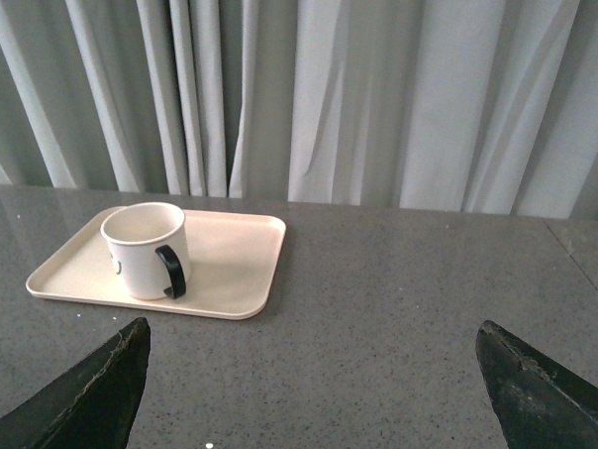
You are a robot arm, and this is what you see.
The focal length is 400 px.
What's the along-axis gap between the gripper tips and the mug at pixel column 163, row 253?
roughly 28.9 centimetres
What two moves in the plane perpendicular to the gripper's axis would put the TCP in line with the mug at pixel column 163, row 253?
left: 13.7 centimetres and down: 15.5 centimetres
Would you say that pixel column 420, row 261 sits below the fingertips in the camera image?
no
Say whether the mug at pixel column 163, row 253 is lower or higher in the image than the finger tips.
higher
